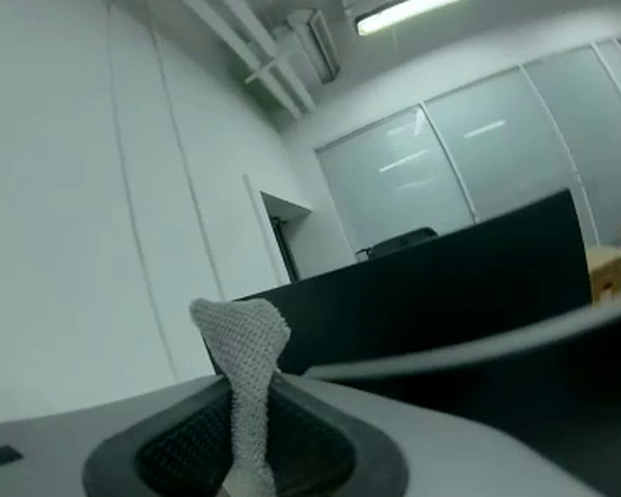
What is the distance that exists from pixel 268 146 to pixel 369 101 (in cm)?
121.6

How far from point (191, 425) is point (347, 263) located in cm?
256.0

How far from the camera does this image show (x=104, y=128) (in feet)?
2.02

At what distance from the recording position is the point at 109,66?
27.06 inches

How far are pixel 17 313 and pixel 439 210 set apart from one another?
2.78m

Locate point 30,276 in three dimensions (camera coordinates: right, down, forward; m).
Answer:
(-0.573, 0.060, 0.329)

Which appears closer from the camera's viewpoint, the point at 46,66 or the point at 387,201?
the point at 46,66

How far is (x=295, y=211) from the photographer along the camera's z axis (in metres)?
2.45

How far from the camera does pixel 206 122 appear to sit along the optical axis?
4.179 ft

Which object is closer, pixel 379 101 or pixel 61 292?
pixel 61 292

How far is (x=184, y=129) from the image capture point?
3.450ft

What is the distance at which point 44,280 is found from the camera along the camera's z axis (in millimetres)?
356

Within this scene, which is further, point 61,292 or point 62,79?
point 62,79

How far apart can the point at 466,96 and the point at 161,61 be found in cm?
265.6

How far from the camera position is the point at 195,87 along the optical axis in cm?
129.0

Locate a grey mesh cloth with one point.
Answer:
[245,345]

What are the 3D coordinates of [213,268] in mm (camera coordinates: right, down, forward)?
(-374, 79, 933)

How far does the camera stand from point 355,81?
2524mm
